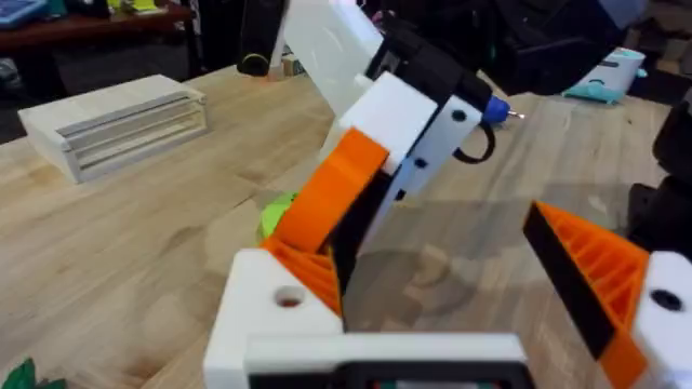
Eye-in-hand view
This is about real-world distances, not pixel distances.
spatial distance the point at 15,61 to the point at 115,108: 104 cm.
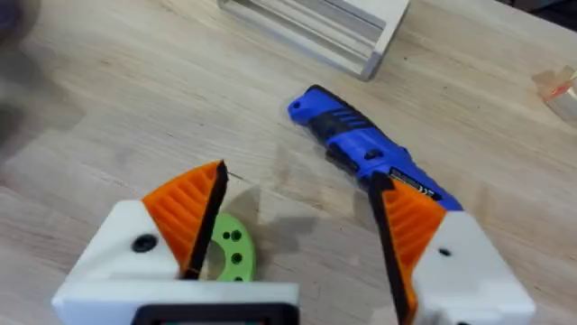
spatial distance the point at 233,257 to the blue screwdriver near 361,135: 16 cm.
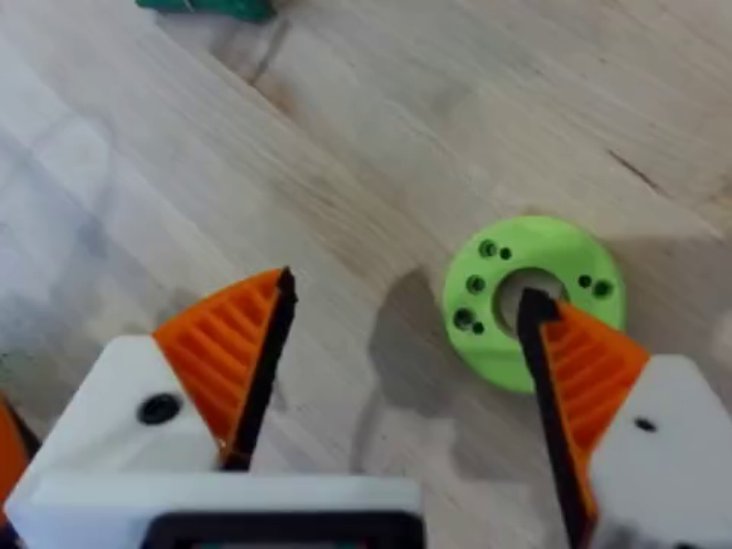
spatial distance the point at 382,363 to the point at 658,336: 14 cm.
